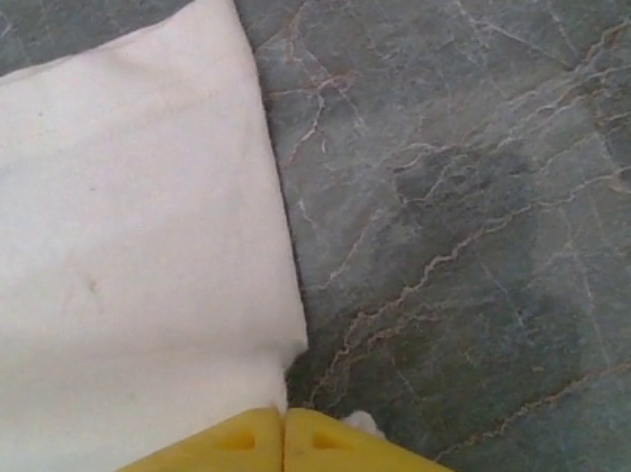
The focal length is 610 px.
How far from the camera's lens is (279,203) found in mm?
140

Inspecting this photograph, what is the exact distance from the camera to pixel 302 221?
0.458 feet

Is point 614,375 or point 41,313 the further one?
point 41,313

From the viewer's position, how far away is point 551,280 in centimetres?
12.9

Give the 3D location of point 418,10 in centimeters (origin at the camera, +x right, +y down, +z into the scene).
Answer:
(2.2, -4.9, 13.1)

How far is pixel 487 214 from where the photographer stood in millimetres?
131

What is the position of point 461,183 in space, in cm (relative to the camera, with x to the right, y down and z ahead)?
(3.1, -1.1, 13.1)

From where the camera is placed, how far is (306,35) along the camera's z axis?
137 mm

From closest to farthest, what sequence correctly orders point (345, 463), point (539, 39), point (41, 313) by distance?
point (345, 463), point (539, 39), point (41, 313)

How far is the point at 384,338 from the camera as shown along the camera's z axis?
137mm

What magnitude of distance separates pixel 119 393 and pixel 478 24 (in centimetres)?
11.7

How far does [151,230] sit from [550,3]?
0.331ft

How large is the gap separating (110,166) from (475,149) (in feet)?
0.279

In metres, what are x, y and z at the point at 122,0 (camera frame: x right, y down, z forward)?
(-0.048, -0.058, 0.146)

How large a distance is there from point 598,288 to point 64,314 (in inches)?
4.76

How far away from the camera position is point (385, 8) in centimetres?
13.3

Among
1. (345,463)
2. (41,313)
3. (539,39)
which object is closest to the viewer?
(345,463)

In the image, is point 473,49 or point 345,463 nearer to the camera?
point 345,463

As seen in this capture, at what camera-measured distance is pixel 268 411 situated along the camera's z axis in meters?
0.089

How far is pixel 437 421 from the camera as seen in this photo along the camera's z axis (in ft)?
0.445

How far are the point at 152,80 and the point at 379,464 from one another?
0.346 feet

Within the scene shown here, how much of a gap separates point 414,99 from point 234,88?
41mm
